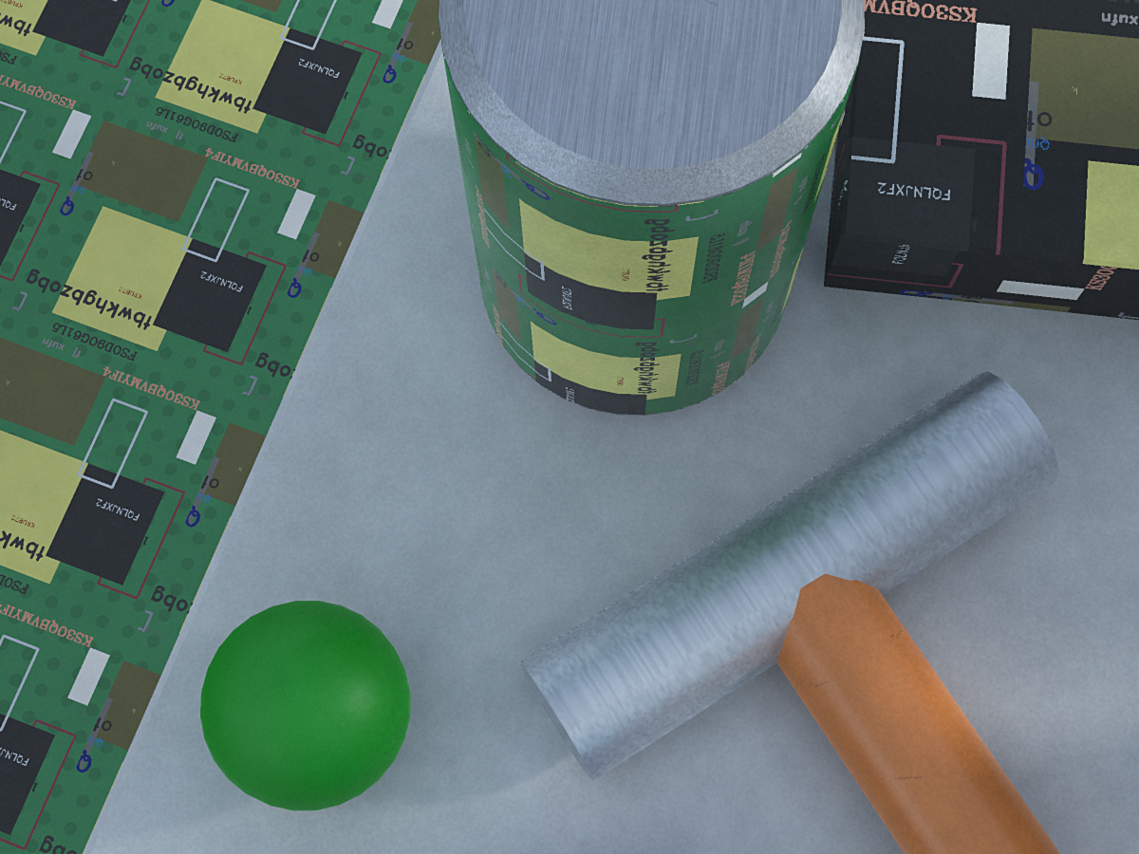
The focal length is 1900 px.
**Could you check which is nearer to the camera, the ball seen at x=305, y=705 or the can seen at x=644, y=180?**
The can

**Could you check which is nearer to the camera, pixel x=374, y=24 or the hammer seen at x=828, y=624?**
The hammer seen at x=828, y=624

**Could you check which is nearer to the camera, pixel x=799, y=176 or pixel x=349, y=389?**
Pixel x=799, y=176

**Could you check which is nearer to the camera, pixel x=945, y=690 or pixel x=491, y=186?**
Pixel x=491, y=186

